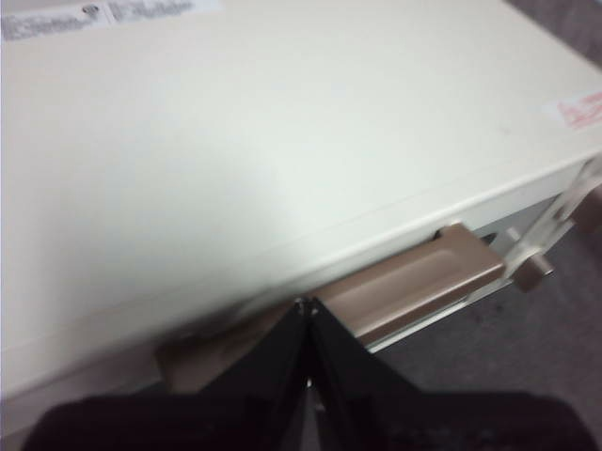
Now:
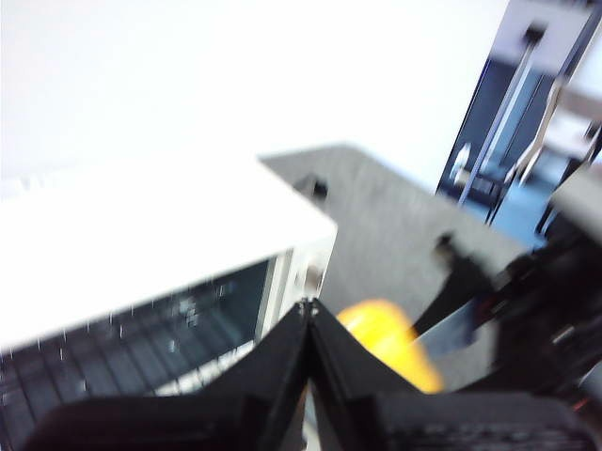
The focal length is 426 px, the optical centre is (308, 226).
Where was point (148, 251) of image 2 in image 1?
[317, 168]
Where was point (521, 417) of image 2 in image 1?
on the gripper
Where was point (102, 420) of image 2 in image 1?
on the gripper
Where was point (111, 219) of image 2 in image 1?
[246, 94]
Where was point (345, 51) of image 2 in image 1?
out of view
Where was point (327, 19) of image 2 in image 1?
out of view
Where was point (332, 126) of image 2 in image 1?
out of view
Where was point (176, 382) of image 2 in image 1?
hidden
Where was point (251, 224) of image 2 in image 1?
[507, 114]
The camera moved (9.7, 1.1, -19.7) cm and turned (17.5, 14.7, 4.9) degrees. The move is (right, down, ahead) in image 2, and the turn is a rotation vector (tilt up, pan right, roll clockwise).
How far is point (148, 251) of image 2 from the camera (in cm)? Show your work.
Same point in image 1: (317, 168)
Lens distortion: small
Without the rotation = (317, 168) rotated by (-17.5, -14.7, -4.9) degrees = (205, 304)
Shift in x = 205 − 148 = 57 px
Pixels from centre = 205 − 308 = -103 px
Depth = (focal length × move right − pixels from centre × move ahead) ÷ shift = (426 × 9.7 − (-103) × (-19.7)) ÷ 57 = (4132.2 − 2029.1) ÷ 57 = 2103.1 ÷ 57 = 36.9 cm
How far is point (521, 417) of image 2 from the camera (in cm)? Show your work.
Same point in image 1: it moves with the camera, so can't triangulate
Depth ≈ 5.2 cm
